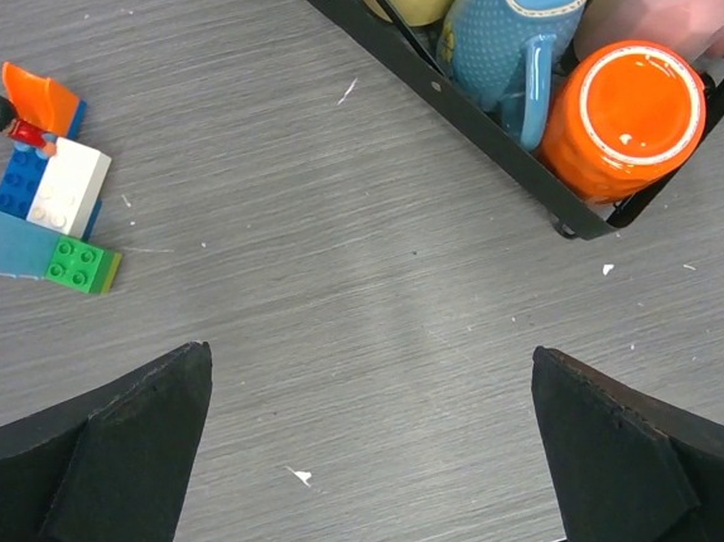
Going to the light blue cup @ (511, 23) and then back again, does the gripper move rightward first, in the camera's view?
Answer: yes
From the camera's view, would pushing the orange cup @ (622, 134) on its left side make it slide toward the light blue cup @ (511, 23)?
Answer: no
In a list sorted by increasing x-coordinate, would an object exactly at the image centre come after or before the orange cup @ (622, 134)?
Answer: before
